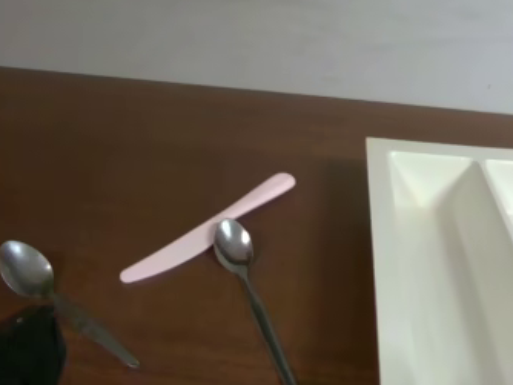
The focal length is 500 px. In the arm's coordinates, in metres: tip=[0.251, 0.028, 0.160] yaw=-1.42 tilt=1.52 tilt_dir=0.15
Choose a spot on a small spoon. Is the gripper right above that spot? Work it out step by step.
Small spoon: at (48, 292)
Where the gripper would land: below the picture
Gap right in the picture ≈ -0.157 m
Gap up in the picture ≈ 0.171 m
Picture right, in the arm's axes = (cos(yaw), sin(yaw)) = (cos(-1.42), sin(-1.42)) = (0.150, -0.989)
Picture up, in the arm's axes = (-sin(yaw), cos(yaw)) = (0.989, 0.150)
Move = gap right × picture right + gap up × picture up = -0.157 × (0.150, -0.989) + 0.171 × (0.989, 0.150) = (0.146, 0.181) m
Target = tip + move = (0.251, 0.028) + (0.146, 0.181) = (0.397, 0.209) m
Length of the move = √(0.146² + 0.181²) = 0.233 m
Lined up (within 0.02 m)? 0.233 ≥ 0.02, so no
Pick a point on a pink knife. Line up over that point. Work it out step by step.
Pink knife: at (205, 232)
Where the gripper would land: below the picture
Gap right in the picture ≈ -0.065 m
Gap up in the picture ≈ 0.236 m
Picture right, in the arm's axes = (cos(yaw), sin(yaw)) = (cos(-1.42), sin(-1.42)) = (0.150, -0.989)
Picture up, in the arm's axes = (-sin(yaw), cos(yaw)) = (0.989, 0.150)
Move = gap right × picture right + gap up × picture up = -0.065 × (0.150, -0.989) + 0.236 × (0.989, 0.150) = (0.224, 0.100) m
Target = tip + move = (0.251, 0.028) + (0.224, 0.100) = (0.475, 0.128) m
Length of the move = √(0.224² + 0.100²) = 0.245 m
Lined up before the move (within 0.02 m)? 0.245 ≥ 0.02, so no
